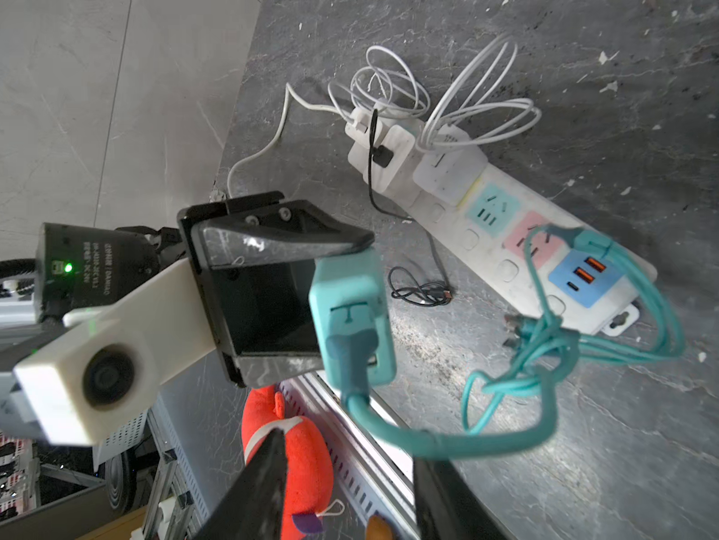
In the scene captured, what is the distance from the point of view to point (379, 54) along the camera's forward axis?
0.39 metres

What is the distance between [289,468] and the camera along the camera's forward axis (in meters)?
0.35

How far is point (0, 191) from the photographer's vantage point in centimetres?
49.8

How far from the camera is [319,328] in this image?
0.332ft

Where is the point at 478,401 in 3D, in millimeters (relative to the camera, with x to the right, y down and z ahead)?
(116, 121, 300)

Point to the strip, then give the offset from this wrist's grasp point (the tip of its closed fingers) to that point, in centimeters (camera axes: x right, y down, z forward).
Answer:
[521, 248], offset (13.9, -6.7, 16.3)

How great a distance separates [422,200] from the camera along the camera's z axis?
31.2cm

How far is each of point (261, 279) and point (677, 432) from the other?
0.30m

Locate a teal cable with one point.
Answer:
(428,441)

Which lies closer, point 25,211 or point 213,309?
point 213,309

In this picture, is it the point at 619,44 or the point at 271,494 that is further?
the point at 619,44

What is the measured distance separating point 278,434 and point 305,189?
1.351ft

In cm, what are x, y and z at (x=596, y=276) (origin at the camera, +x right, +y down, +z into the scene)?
(17.3, 0.4, 22.6)

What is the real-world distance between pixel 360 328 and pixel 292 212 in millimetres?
95

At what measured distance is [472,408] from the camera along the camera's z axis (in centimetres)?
30.3

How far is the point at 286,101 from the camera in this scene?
0.49 metres

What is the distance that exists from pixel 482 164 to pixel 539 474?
0.26 meters

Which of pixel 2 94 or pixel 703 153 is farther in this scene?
pixel 2 94

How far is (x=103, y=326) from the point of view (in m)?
0.11
